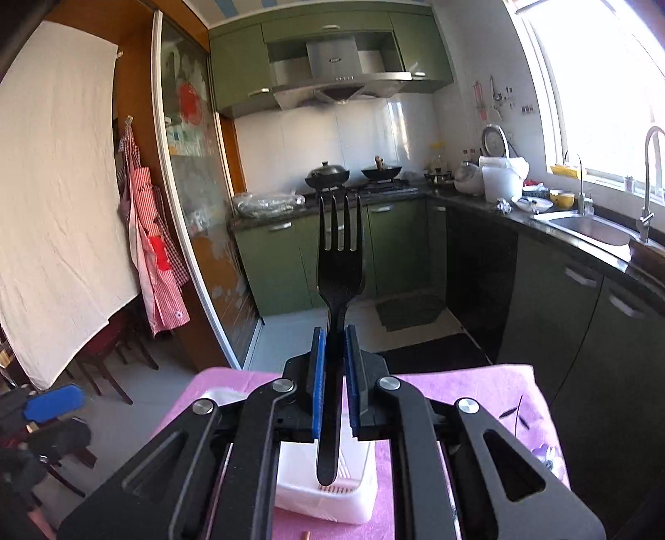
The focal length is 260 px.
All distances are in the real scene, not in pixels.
How far do you reckon the point at (348, 371) is from the point at (353, 186)? Round it. -> About 195cm.
So how far away from us is the point at (180, 170) in this picture? Round it. -> About 101cm.
Guess how far the point at (289, 84) is from the lens. Round it. -> About 129cm.
How much greater is the camera distance to the point at (244, 301) than to the point at (246, 386)? Round it. -> About 127cm.
Now determine: the point at (348, 371) or the point at (394, 175), which is farther from the camera? -> The point at (394, 175).
How far from the camera would you say the point at (353, 186) is? Round it. -> About 189cm.
Measure the point at (394, 175) to the point at (244, 301), straight line. Round it. -> About 137cm.
